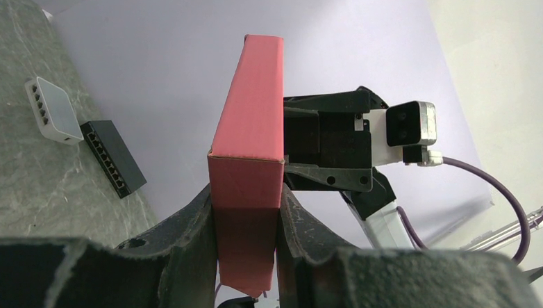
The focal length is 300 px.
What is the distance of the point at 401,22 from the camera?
80.6 centimetres

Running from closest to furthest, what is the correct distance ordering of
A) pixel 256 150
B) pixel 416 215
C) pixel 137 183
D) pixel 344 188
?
pixel 256 150 < pixel 344 188 < pixel 137 183 < pixel 416 215

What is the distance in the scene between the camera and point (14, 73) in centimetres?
44.8

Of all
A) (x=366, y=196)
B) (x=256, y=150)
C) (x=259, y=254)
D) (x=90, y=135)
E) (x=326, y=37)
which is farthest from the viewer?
(x=326, y=37)

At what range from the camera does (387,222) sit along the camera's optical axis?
1.419 ft

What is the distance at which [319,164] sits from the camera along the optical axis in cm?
30.2

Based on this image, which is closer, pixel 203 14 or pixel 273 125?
pixel 273 125

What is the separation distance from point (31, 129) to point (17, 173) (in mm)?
92

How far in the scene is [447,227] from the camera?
908mm

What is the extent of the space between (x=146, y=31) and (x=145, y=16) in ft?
0.121

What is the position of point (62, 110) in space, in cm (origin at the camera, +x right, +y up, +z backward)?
(-34.9, 7.3, -48.5)

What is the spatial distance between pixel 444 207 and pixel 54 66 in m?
1.047

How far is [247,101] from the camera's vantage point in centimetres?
12.6

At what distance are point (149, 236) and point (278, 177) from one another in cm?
4.5

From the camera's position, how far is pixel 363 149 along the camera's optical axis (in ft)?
0.981

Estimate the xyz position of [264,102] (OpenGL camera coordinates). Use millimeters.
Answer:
(-3, 22, -126)

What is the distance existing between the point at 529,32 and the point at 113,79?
119.2cm

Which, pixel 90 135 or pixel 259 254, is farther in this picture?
pixel 90 135

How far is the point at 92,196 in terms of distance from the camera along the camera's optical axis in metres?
0.489

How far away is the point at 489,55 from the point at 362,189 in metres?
0.901

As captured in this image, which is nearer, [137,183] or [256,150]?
[256,150]

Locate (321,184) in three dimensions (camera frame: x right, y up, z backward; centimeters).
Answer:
(4.8, -2.9, -28.7)

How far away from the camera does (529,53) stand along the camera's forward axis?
0.921 m
